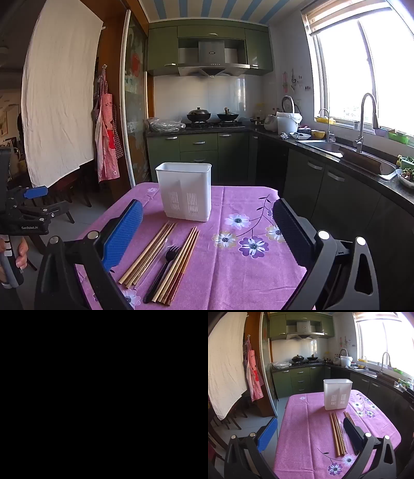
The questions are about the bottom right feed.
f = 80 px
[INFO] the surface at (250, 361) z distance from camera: 823 millimetres
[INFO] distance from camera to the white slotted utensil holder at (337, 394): 375 millimetres
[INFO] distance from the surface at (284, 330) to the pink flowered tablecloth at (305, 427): 2046 millimetres
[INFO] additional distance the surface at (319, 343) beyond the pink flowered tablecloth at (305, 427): 1732 millimetres
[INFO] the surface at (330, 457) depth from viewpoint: 201 millimetres
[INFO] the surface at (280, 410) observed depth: 1595 millimetres
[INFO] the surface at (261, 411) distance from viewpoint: 1311 millimetres
